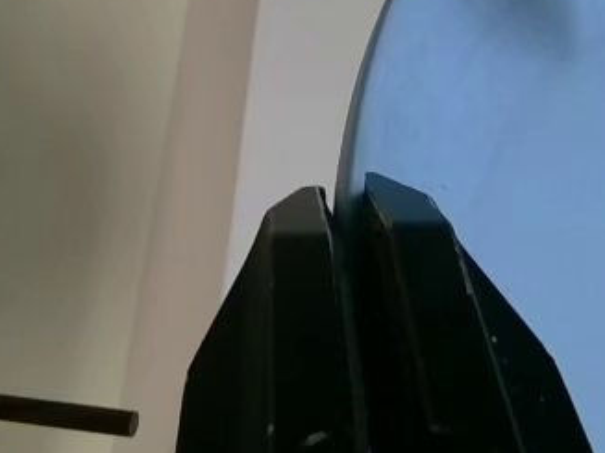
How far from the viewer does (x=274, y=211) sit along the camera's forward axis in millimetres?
83

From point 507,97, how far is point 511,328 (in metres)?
0.068

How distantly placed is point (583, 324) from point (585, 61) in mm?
50

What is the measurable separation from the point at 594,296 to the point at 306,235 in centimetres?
7.6

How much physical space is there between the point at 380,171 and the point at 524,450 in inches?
2.04

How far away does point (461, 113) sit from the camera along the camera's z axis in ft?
0.401

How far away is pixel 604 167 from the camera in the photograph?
13.9 centimetres

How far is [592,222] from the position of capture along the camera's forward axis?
13.5 centimetres

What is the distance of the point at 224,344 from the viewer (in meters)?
0.072

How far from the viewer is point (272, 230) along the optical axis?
0.260ft

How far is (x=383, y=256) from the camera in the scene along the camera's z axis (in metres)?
0.077

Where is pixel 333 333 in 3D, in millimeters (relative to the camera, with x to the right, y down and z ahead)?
(3, 10, 69)

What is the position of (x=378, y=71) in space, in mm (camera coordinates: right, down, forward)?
(10, -21, 96)

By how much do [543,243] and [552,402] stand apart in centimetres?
6.6

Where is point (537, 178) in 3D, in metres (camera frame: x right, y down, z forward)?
(0.041, -0.009, 0.131)

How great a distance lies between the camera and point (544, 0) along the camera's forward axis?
133mm

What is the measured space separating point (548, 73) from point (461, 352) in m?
0.084

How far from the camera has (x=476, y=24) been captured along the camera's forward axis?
0.123 meters
